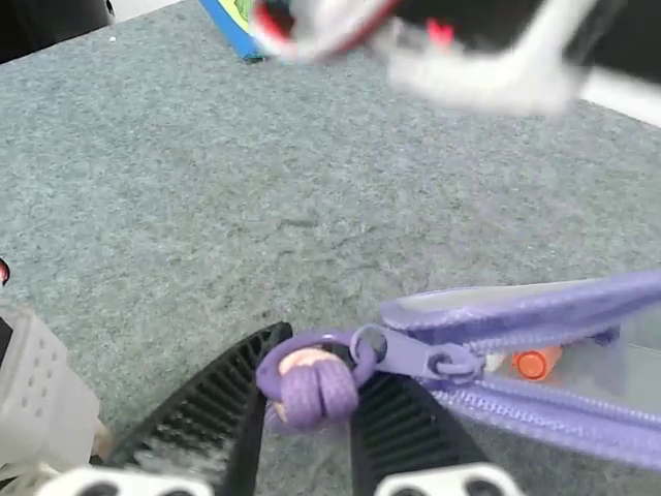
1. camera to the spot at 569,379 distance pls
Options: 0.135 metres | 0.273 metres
0.273 metres
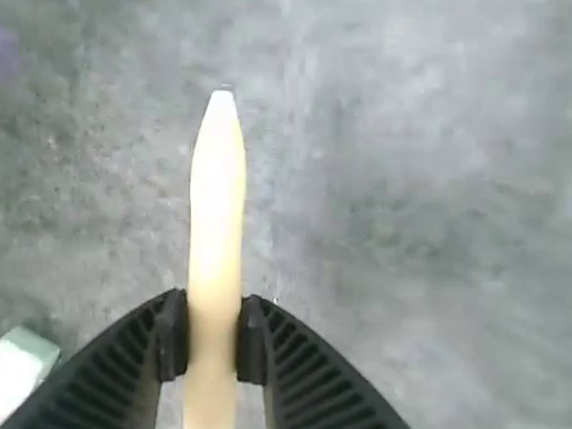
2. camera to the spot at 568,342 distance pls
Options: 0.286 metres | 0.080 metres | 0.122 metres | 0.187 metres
0.187 metres
